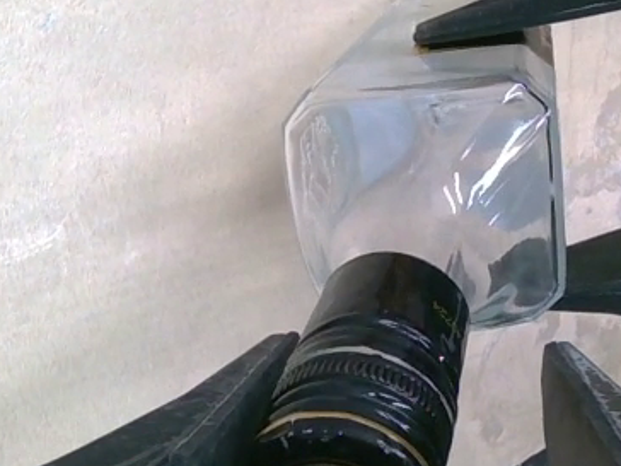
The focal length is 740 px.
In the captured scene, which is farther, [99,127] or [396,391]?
[99,127]

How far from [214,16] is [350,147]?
6.54 inches

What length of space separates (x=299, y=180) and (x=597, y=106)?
0.972 ft

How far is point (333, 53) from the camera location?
0.333 m

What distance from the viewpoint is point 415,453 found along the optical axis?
10.7cm

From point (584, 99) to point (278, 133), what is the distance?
192mm

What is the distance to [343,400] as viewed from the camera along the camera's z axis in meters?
0.111

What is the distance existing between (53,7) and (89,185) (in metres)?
0.064

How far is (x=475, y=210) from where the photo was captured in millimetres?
156

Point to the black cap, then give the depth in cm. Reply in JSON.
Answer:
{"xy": [365, 419], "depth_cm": 10.8}

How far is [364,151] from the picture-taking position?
0.165 meters

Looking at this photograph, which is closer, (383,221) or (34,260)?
(383,221)

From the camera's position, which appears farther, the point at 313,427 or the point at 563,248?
the point at 563,248

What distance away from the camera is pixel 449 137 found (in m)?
0.159

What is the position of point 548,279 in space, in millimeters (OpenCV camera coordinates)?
(54, 11, 161)

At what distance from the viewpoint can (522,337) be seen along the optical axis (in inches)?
14.41

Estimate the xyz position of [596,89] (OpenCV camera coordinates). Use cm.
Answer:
(16.7, -8.4, 40.9)

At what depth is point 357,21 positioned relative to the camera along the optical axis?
1.115 feet
